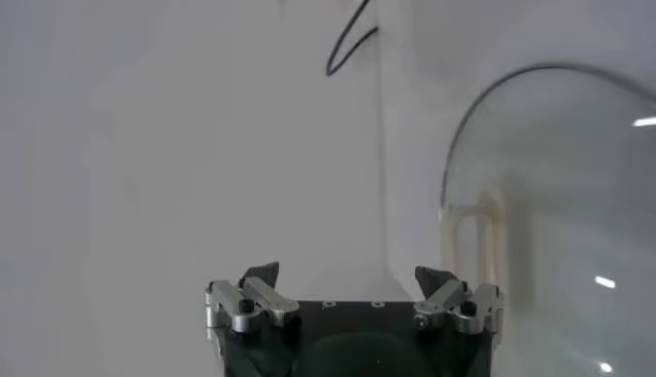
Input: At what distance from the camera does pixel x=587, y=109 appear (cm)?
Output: 21.2 cm or so.
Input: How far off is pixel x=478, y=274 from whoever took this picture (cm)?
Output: Pixel x=478, y=274 sits about 34.6 cm away.
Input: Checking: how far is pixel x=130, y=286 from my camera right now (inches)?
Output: Pixel x=130, y=286 sits about 24.5 in away.
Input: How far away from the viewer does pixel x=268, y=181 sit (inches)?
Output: I'd estimate 24.9 in.
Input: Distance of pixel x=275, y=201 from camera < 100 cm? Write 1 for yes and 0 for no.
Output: 1
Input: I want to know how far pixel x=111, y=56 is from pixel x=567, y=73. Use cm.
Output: Just about 64.2 cm.
